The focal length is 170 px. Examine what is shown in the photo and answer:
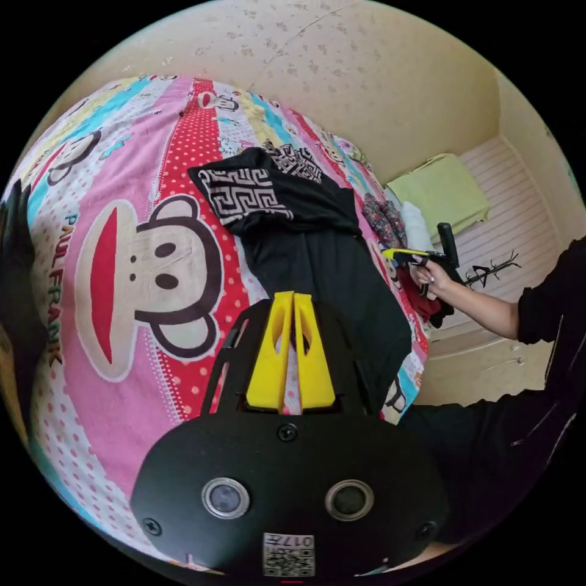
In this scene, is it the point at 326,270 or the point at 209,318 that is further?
the point at 326,270

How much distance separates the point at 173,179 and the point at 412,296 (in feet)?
2.799

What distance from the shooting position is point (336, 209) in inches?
16.95

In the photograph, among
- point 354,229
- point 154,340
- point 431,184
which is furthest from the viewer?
point 431,184

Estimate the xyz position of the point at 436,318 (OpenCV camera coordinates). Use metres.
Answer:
(0.795, 0.107, 0.783)

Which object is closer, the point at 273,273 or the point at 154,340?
the point at 154,340

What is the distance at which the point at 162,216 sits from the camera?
18.1 cm

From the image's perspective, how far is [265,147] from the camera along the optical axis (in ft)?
1.084

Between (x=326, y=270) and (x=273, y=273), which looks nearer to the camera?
(x=273, y=273)

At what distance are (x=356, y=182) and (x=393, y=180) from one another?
162.8 cm

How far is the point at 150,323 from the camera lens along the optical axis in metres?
0.149

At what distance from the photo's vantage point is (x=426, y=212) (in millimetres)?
1610

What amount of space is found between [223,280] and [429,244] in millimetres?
783

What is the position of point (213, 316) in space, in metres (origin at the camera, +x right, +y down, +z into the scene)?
(-0.099, 0.021, 0.194)

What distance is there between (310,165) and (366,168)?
1.173 meters

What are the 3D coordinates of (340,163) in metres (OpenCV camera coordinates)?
(0.256, -0.776, 0.786)

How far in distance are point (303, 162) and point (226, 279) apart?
18.68 inches

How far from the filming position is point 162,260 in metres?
0.173

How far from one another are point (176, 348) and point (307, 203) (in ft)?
1.220

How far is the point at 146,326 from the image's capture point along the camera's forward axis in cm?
14.6

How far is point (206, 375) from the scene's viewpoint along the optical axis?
169 millimetres

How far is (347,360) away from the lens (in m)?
0.077

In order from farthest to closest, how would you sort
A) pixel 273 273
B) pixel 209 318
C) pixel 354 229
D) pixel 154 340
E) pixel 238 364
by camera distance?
pixel 354 229
pixel 273 273
pixel 209 318
pixel 154 340
pixel 238 364
